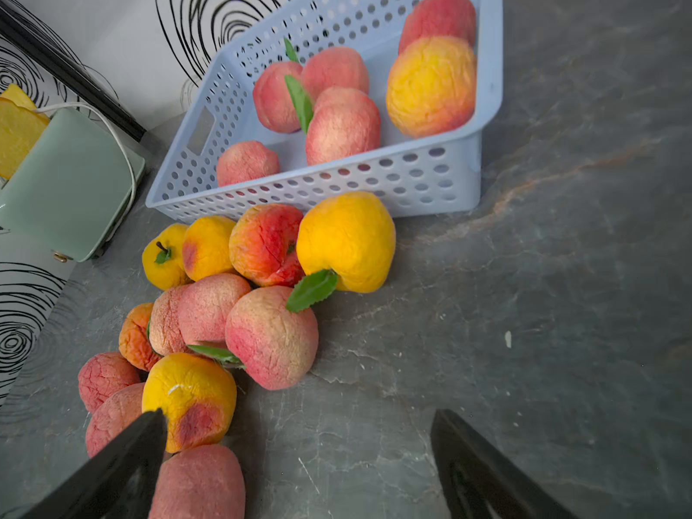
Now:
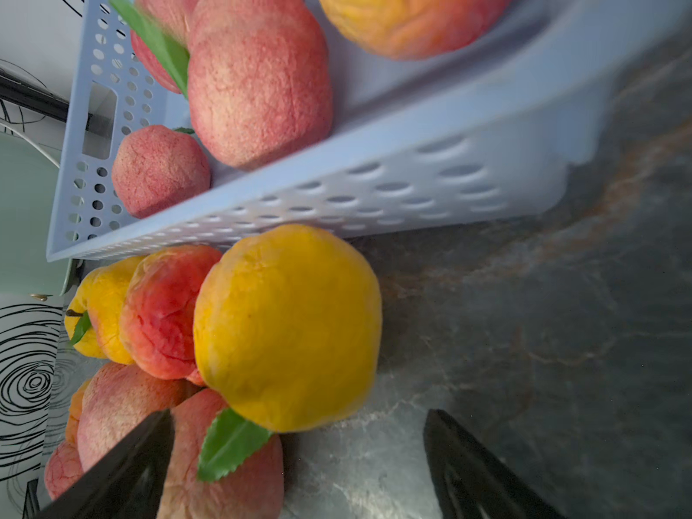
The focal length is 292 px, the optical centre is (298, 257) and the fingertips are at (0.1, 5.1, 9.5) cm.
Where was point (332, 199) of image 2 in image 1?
[390, 176]
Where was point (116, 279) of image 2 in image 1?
[216, 221]
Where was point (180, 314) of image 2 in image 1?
[282, 232]
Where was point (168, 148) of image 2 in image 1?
[266, 155]
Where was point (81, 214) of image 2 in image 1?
[174, 185]
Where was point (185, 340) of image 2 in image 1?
[281, 247]
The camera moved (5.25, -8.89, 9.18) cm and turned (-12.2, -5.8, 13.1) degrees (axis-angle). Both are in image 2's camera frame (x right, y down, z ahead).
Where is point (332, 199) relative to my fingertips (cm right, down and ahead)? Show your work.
In image 1: (390, 176)
Lens distortion: small, but non-square pixels can throw off triangulation
Estimated depth ≈ 7.8 cm
Right of the camera = (x - centre x) · depth / focal length = (332 - 298) · 7.8 / 292 = 0.9 cm
Down from the camera = (y - centre y) · depth / focal length = (199 - 257) · 7.8 / 292 = -1.5 cm
From the fingertips = (right, down, depth) - fingertips = (0.9, -1.5, 7.8) - (0.1, 5.1, 9.5) = (0.8, -6.6, -1.7) cm
Would the fingertips close on that exact spot? no
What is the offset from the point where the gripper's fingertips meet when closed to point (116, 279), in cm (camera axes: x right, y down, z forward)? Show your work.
In image 1: (216, 221)
Lens distortion: small
Corrected for the turn = (216, 221) rotated by (12.2, 5.8, -13.1) degrees = (231, 174)
Disparity in x = 231 - 116 = 115 px
Pixels from centre = 231 - 298 = -67 px
Depth = (focal length · move right - pixels from centre · move ahead) / disparity = (292 · 5.25 - (-67) · 9.18) / 115 = (1533 - (-615.06)) / 115 = 2148.06 / 115 = 18.7 cm
Right of the camera = (x - centre x) · depth / focal length = (116 - 298) · 18.7 / 292 = -11.7 cm
Down from the camera = (y - centre y) · depth / focal length = (279 - 257) · 18.7 / 292 = 1.4 cm
From the fingertips = (right, down, depth) - fingertips = (-11.7, 1.4, 18.7) - (0.1, 5.1, 9.5) = (-11.8, -3.7, 9.2) cm
Would the fingertips close on that exact spot? no
